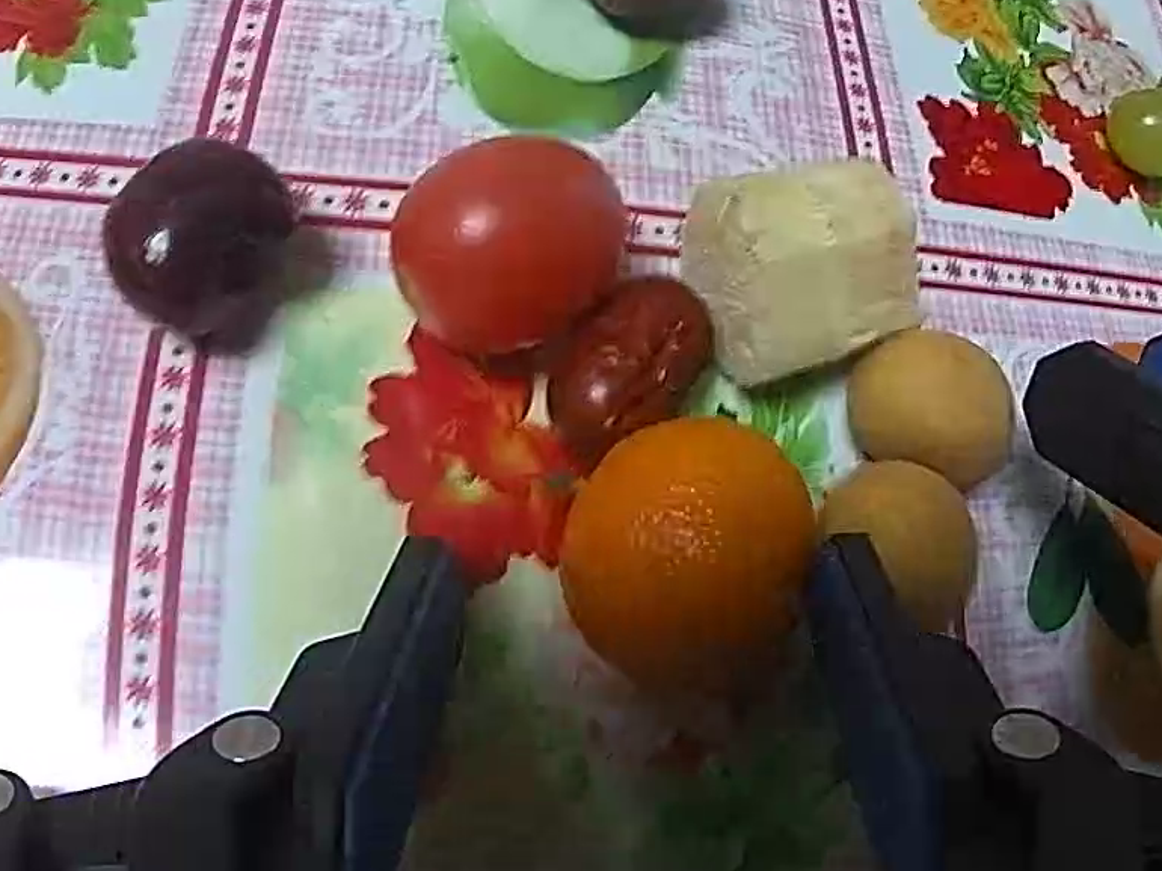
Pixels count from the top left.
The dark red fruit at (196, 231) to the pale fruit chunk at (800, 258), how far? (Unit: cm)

Approximately 8.6 cm.

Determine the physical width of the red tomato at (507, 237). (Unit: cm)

Close to 3.3 cm.

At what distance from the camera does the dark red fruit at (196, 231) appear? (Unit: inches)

Depth: 4.6 in.

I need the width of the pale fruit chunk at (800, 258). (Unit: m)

My estimate is 0.035 m.

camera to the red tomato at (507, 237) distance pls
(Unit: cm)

Roughly 12.2 cm.

